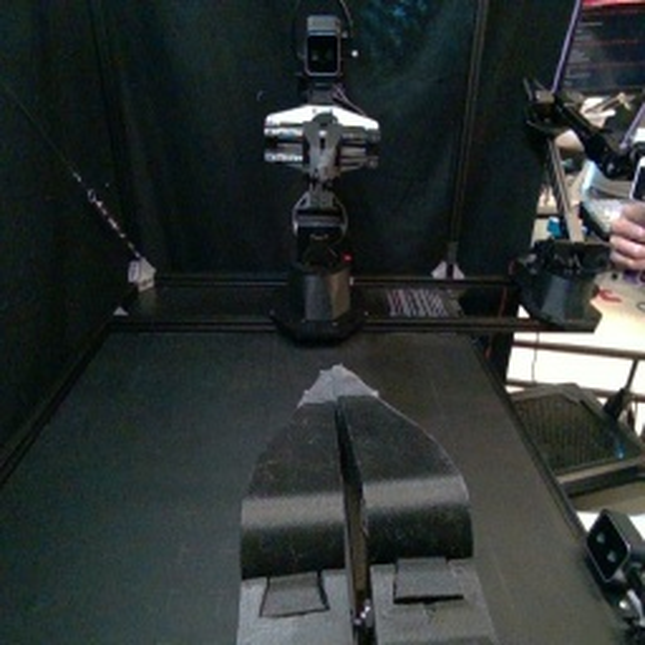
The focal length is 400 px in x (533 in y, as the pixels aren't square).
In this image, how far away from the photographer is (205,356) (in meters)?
0.723

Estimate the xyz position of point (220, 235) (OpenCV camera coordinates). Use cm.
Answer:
(-23.9, -16.1, 92.7)

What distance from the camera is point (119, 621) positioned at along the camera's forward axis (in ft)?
1.290

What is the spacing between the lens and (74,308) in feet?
2.263

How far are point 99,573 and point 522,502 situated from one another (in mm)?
513

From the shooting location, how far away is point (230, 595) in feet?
1.360

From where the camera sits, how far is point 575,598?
42.1 centimetres

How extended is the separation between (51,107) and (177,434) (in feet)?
1.485

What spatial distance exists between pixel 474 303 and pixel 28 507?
959mm

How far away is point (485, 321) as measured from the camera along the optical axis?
825 millimetres

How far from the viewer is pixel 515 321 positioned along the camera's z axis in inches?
32.95

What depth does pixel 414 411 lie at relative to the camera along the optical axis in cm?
63.3

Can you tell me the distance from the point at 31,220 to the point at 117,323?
0.731 ft

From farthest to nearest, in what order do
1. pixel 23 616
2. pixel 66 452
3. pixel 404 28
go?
1. pixel 404 28
2. pixel 66 452
3. pixel 23 616

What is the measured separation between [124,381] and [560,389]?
0.995 m

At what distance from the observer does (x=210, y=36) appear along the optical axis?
787 millimetres

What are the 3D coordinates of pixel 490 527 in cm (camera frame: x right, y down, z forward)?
(20.6, 18.5, 48.2)

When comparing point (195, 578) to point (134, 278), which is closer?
point (195, 578)

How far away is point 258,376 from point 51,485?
0.314m

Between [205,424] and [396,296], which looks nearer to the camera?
[205,424]

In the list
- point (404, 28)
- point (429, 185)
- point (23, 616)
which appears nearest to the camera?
point (23, 616)

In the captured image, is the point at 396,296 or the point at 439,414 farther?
the point at 396,296

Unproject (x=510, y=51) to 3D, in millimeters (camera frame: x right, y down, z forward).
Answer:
(399, -438, 828)
